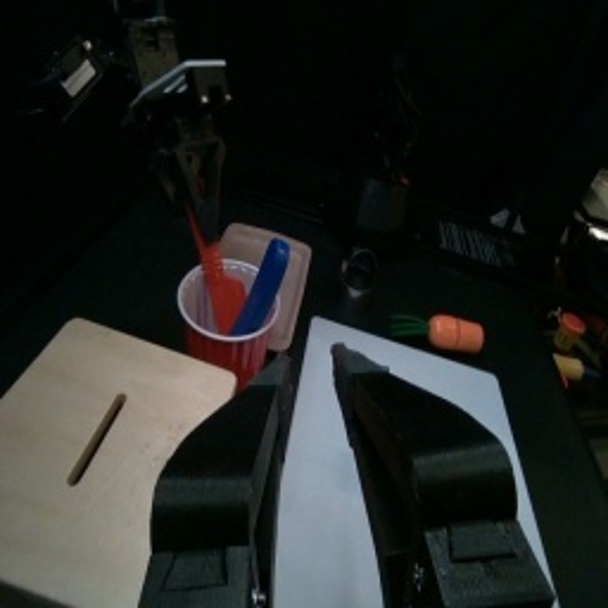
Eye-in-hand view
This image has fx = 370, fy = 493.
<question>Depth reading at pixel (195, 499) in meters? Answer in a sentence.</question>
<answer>It's roughly 0.070 m from the lens.</answer>
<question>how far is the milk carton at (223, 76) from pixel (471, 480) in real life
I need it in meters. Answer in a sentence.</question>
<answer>I can't see the milk carton here.</answer>
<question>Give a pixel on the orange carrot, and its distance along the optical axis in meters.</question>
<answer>(452, 333), 0.517 m</answer>
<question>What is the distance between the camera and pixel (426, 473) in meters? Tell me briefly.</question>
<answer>Estimated at 0.072 m.</answer>
